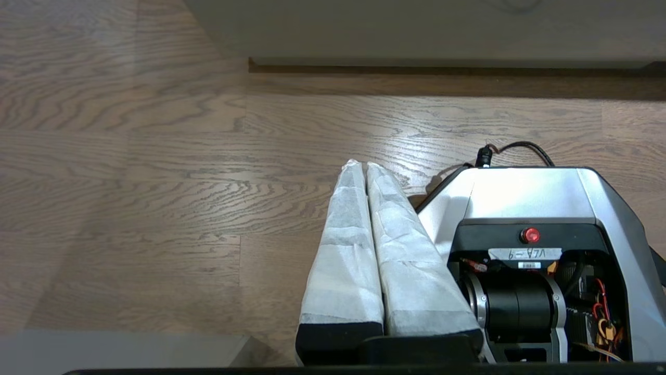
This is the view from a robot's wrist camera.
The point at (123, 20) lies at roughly 89.0 centimetres from the camera.
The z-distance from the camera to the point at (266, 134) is 86.1 centimetres.
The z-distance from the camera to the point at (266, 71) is 87.5 centimetres.
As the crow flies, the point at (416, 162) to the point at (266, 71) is 45.3 centimetres.
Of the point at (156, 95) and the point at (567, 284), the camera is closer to the point at (567, 284).
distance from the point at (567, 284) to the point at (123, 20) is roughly 122.1 centimetres
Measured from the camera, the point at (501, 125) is 85.3 centimetres away.
